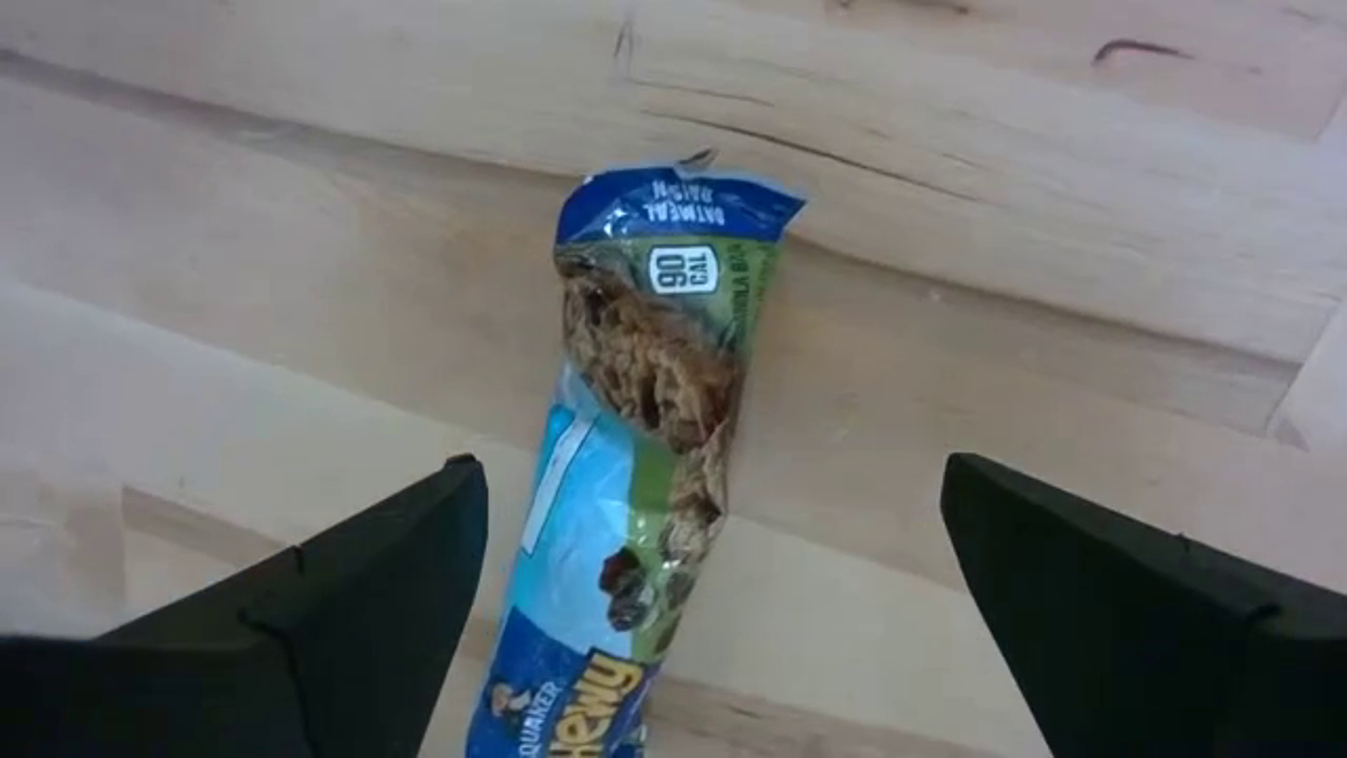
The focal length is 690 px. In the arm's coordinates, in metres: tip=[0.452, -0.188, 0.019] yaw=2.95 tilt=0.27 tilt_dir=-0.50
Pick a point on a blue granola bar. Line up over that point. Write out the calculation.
Blue granola bar: at (640, 485)
Where the gripper would land: (755, 440)
Offset right in the picture ≈ -0.017 m
Offset up in the picture ≈ -0.003 m
Picture right, in the arm's axes = (cos(yaw), sin(yaw)) = (cos(2.95), sin(2.95)) = (-0.982, 0.190)
Picture up, in the arm's axes = (-sin(yaw), cos(yaw)) = (-0.190, -0.982)
Move = offset right × picture right + offset up × picture up = -0.017 × (-0.982, 0.190) + (-0.003) × (-0.190, -0.982) = (0.017, 0.000) m
Target = tip + move = (0.452, -0.188) + (0.017, 0.000) = (0.469, -0.188) m
Distance to move = √(0.017² + 0.000²) = 0.017 m
Lined up already (within 0.02 m)? 0.017 < 0.02, so yes
